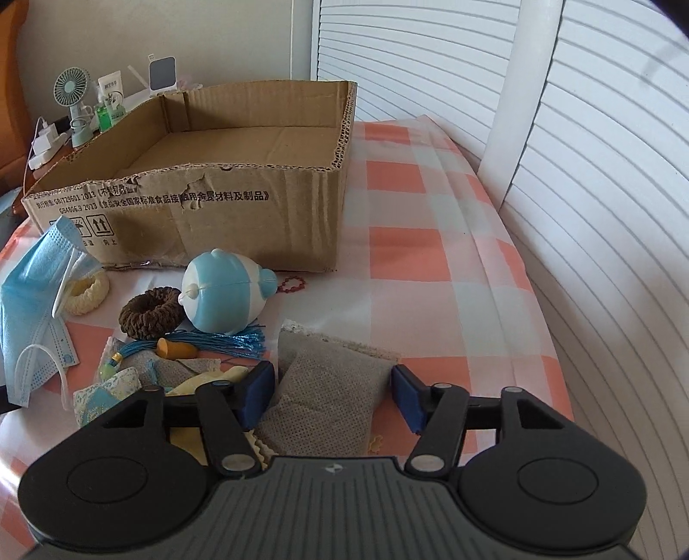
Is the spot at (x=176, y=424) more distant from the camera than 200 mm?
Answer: no
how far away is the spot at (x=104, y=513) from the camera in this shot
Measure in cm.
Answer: The camera is 3.7 cm from the spot at (x=104, y=513).
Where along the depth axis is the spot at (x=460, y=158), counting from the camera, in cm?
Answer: Estimated at 34.0 cm.
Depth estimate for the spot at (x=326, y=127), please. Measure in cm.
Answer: That's 34.3 cm.
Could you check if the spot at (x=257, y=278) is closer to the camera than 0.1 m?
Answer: no
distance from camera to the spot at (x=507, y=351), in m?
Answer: The camera is 0.171 m from the spot at (x=507, y=351).
